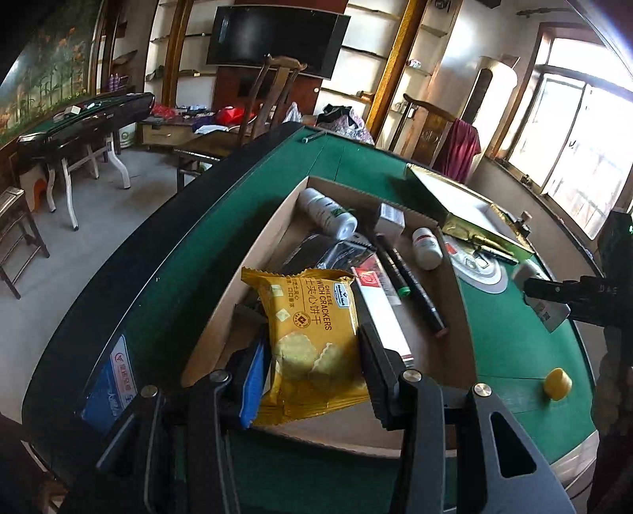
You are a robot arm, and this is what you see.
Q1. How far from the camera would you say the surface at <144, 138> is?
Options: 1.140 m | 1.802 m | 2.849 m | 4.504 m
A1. 1.802 m

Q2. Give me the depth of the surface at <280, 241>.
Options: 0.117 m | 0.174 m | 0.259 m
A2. 0.259 m

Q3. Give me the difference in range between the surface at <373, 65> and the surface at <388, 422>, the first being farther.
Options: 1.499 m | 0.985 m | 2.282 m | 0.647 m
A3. 1.499 m

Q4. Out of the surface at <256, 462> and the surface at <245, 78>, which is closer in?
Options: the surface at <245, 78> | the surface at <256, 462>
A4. the surface at <256, 462>

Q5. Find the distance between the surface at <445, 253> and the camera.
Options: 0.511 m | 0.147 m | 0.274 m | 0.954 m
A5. 0.274 m

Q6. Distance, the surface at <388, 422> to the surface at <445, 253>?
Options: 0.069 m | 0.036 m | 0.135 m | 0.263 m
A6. 0.263 m

